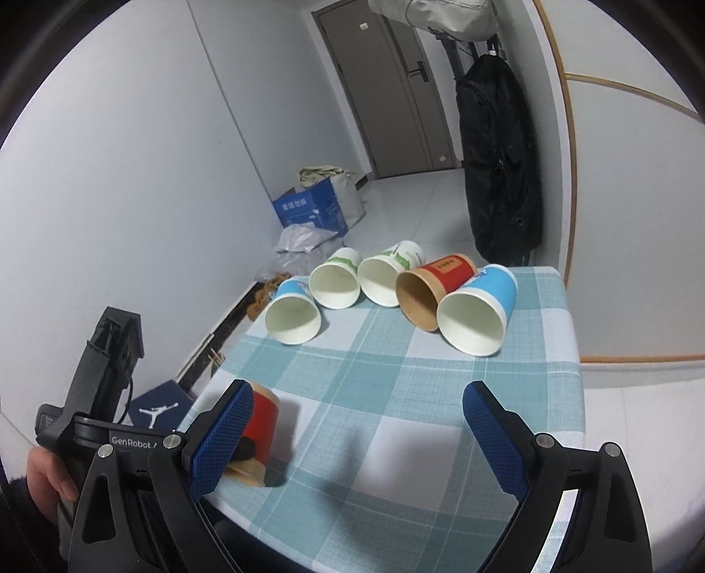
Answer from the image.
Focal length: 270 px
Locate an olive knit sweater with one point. No olive knit sweater visible
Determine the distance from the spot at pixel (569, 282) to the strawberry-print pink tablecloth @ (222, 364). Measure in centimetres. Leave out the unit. Not in view
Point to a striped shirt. No striped shirt in this image
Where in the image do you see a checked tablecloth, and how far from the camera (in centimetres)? (397, 375), 26.7 cm
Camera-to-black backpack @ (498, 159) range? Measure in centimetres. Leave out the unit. 39.5
